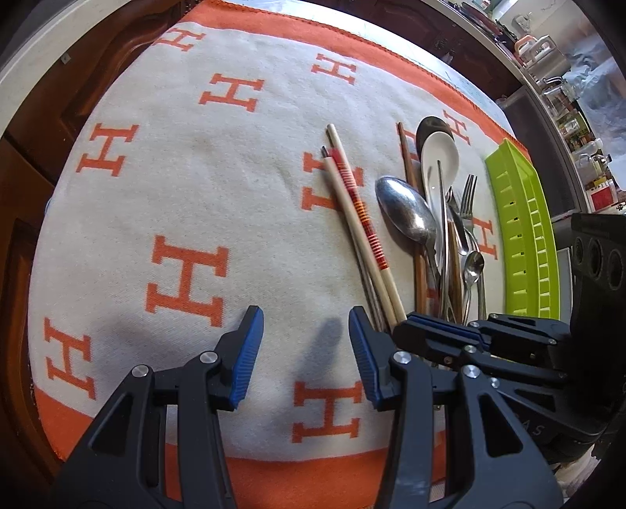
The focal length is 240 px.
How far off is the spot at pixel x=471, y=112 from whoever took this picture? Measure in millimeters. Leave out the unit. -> 268
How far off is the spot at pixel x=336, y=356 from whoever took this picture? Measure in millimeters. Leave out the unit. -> 129
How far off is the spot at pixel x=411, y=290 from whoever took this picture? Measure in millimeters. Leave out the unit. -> 155
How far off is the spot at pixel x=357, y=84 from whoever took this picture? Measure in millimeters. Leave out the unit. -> 195
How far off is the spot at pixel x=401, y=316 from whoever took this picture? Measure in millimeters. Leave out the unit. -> 134
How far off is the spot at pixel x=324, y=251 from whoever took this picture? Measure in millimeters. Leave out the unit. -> 143
